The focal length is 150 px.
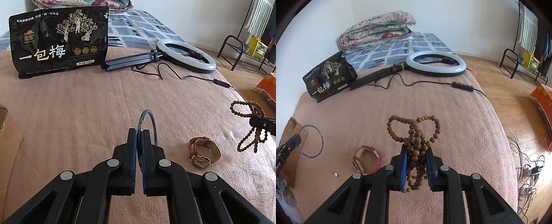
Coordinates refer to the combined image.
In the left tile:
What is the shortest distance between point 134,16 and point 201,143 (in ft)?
3.62

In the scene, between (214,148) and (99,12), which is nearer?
(214,148)

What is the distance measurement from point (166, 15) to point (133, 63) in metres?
1.42

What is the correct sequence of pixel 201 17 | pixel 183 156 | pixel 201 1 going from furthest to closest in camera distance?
pixel 201 17, pixel 201 1, pixel 183 156

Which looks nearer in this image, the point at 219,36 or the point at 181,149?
the point at 181,149

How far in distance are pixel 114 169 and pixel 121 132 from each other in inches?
6.75

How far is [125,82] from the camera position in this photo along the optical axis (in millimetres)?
343

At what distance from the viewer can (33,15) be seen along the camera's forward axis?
0.661ft

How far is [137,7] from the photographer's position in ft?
4.16

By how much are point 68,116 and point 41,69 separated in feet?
0.50

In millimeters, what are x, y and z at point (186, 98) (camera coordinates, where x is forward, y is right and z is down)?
(355, 119, -32)

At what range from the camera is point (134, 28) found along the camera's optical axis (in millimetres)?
713

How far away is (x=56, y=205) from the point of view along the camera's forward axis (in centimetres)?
4.8

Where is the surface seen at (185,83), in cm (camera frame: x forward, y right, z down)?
(40.2, 13.3, -8.0)

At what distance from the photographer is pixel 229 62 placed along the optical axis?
156.8 centimetres

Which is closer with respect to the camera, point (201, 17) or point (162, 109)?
point (162, 109)

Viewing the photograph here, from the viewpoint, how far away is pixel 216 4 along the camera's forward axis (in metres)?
1.33

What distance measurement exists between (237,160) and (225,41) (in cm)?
188.8

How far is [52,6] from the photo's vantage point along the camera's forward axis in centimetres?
67.0

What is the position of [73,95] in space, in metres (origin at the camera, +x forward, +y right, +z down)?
(0.278, -0.127, -0.031)

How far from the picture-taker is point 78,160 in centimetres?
19.5

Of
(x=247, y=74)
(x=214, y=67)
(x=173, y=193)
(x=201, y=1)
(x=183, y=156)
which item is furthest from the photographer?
(x=247, y=74)

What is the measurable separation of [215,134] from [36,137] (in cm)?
33.9
